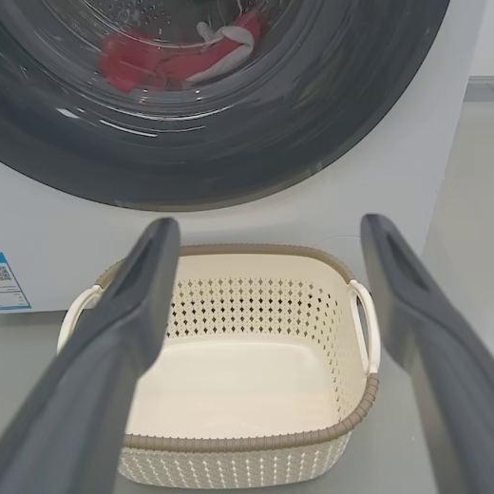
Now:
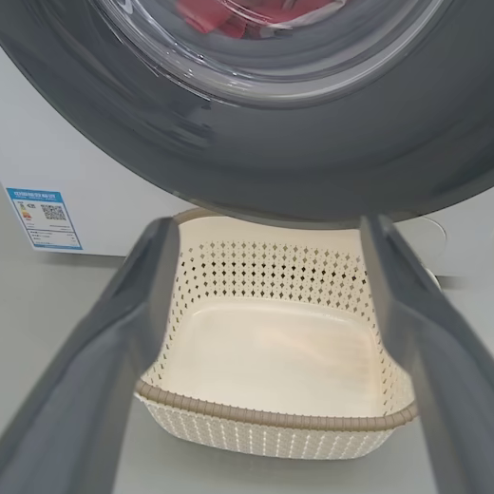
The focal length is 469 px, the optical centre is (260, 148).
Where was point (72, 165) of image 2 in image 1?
[13, 223]
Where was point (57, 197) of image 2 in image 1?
[0, 257]
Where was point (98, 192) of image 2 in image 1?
[42, 247]
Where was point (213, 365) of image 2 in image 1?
[170, 407]
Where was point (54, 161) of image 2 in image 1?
out of view
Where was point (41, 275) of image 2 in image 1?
out of view
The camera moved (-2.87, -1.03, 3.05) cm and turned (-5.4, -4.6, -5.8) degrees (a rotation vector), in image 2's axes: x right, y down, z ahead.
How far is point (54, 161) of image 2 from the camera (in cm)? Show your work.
Same point in image 1: out of view, so can't triangulate
Estimated depth ≈ 45.2 cm
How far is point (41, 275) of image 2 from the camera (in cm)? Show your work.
Same point in image 1: out of view, so can't triangulate
Estimated depth ≈ 54.5 cm
